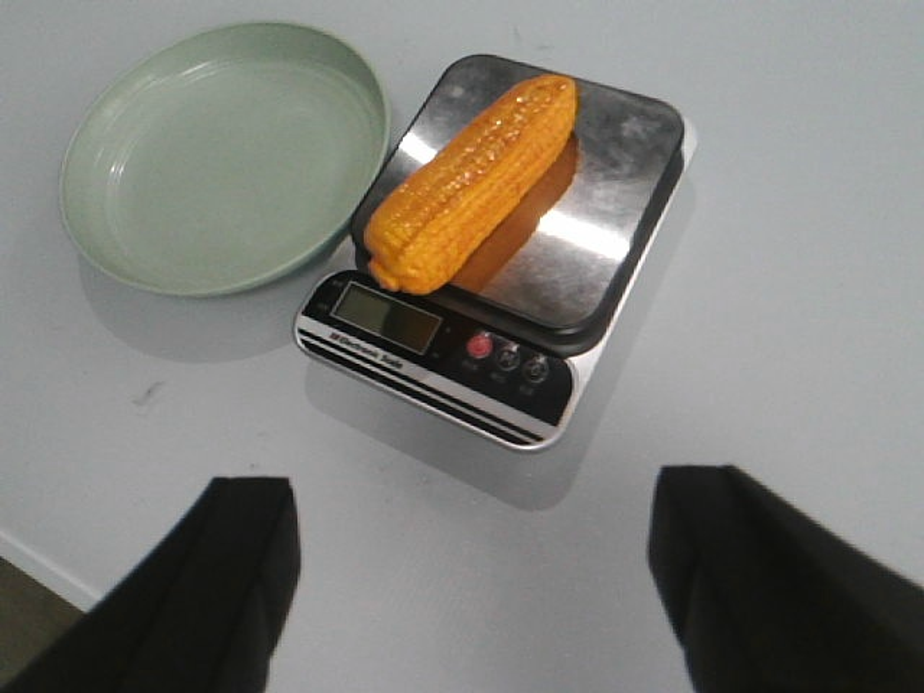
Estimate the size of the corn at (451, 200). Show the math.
Actual span ~ 13.5 cm
Opposite edges: (378, 282), (564, 76)
Span in pixels = sqrt((564 - 378)**2 + (282 - 76)**2) = 278 px
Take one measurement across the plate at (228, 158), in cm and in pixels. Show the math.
Actual span ~ 19.4 cm
Opposite edges: (73, 237), (379, 84)
Span in pixels = sqrt((379 - 73)**2 + (237 - 84)**2) = 342 px
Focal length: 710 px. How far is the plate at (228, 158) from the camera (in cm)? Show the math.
Depth = focal length * actual span / span in pixels = 710 * 19.4 / 342 = 40.3 cm
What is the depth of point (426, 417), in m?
0.36
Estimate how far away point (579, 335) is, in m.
0.33
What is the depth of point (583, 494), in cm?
33.0
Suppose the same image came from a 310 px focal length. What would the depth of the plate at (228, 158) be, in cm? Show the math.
Depth = focal length * actual span / span in pixels = 310 * 19.4 / 342 = 17.6 cm
